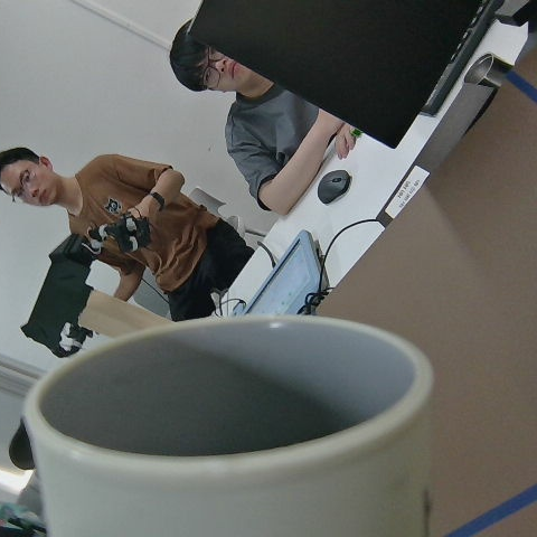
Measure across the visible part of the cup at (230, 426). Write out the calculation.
Real size ≈ 7.6 cm
Endpoints: (27, 426), (427, 426)
Size in pixels = 427 - 27 = 400 px
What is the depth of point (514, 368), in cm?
42.0
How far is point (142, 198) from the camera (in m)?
1.983
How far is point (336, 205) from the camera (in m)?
1.151
